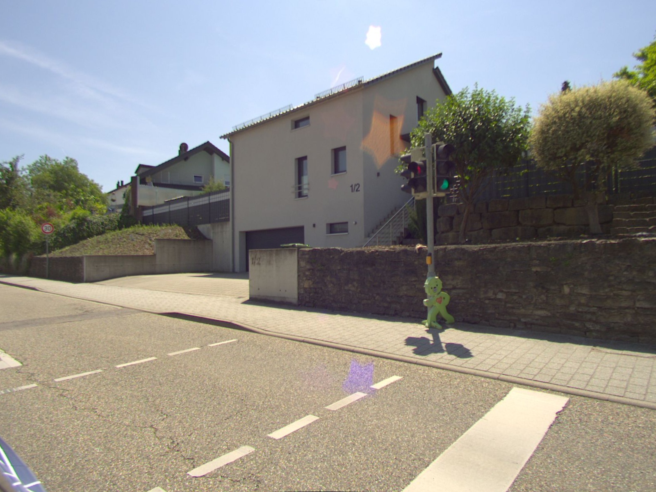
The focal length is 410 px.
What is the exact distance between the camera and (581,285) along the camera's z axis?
6006 millimetres

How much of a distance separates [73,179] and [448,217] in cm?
5322

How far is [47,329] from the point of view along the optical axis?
8166 millimetres

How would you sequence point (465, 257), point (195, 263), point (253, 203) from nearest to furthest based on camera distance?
1. point (465, 257)
2. point (253, 203)
3. point (195, 263)

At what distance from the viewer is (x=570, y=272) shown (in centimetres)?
609

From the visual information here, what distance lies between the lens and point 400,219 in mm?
16667

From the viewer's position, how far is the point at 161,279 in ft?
59.6

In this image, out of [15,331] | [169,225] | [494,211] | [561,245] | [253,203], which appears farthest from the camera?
[169,225]

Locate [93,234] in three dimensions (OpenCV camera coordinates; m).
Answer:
(-16.19, -0.80, 28.07)

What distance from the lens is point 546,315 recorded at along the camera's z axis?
20.4 feet

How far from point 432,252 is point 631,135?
428 cm

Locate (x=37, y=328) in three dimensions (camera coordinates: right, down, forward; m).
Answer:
(-5.97, 1.65, 8.34)

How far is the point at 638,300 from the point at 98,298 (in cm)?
1398

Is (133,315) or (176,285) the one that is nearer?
(133,315)

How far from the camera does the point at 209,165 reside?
44.5 meters

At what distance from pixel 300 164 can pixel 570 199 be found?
464 inches

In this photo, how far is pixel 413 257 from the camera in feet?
25.7

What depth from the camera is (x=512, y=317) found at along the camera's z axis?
6545mm

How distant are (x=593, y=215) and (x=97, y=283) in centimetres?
1946

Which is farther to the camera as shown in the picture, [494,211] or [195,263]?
[195,263]

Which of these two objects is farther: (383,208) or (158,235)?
(158,235)

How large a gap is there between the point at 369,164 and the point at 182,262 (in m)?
12.0

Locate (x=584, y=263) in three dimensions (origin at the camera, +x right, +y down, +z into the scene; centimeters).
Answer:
(371, 25, 595)
